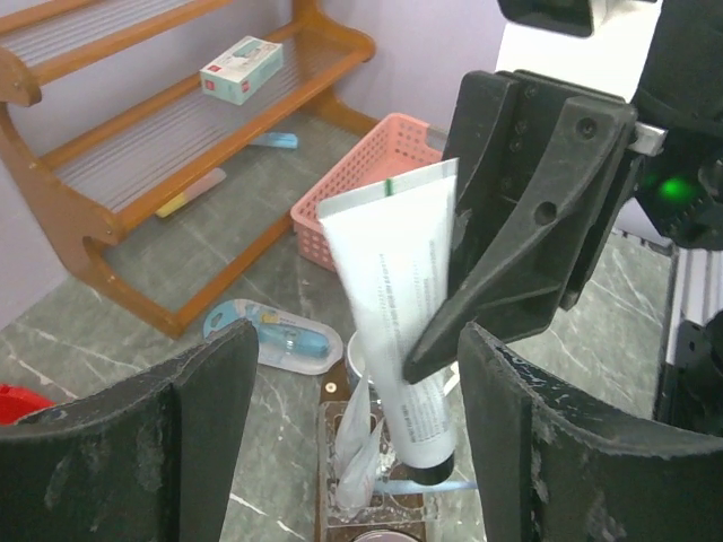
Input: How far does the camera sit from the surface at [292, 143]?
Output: Somewhere near 778 millimeters.
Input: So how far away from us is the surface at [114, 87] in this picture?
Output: 565 millimeters.
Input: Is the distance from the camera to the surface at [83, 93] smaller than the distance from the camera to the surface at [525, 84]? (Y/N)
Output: N
